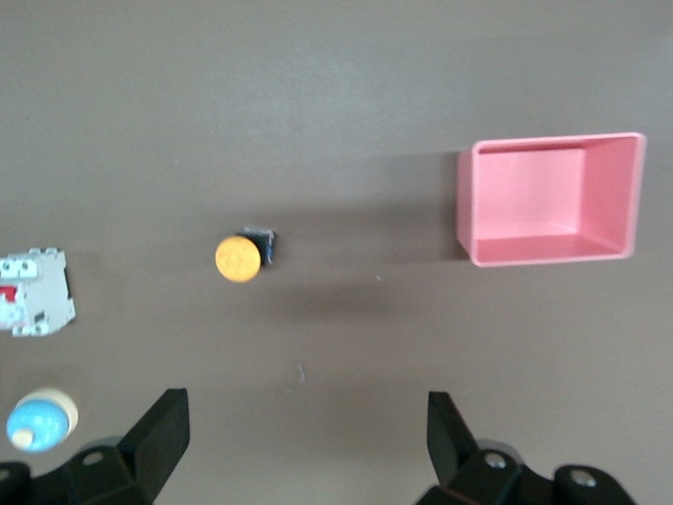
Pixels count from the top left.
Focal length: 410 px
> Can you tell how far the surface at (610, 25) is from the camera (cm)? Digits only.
38.2
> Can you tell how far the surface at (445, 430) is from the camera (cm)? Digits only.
12.2
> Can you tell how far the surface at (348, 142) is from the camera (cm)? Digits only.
40.2
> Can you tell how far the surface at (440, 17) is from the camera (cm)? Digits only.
37.8
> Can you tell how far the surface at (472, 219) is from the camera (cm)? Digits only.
36.4
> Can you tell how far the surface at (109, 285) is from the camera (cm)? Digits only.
43.2
